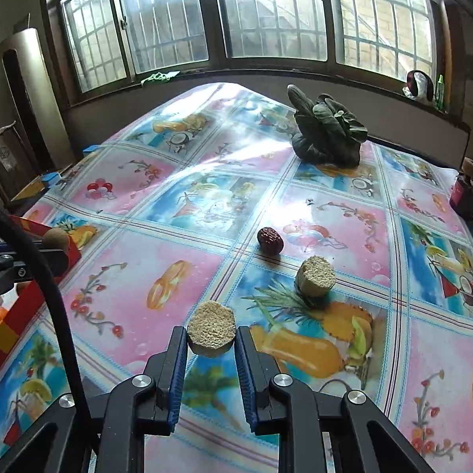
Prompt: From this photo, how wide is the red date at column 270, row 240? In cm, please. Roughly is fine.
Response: It's about 2 cm across.

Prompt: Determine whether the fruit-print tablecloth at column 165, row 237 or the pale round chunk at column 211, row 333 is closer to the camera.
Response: Going with the pale round chunk.

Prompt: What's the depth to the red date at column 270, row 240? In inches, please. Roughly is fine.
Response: 8 in from the camera.

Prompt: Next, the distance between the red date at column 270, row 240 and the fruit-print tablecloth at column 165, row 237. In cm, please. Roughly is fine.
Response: 11 cm

